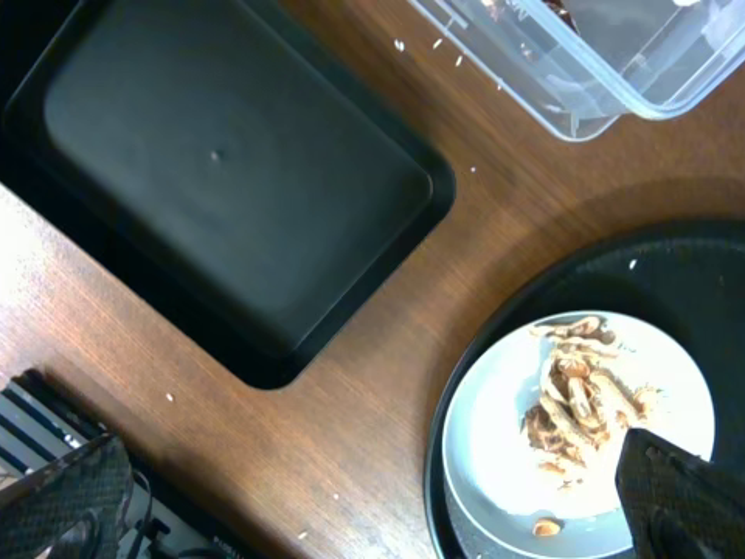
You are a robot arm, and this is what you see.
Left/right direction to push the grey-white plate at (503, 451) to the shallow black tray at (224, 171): left.
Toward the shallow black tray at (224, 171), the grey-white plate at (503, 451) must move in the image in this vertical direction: up.
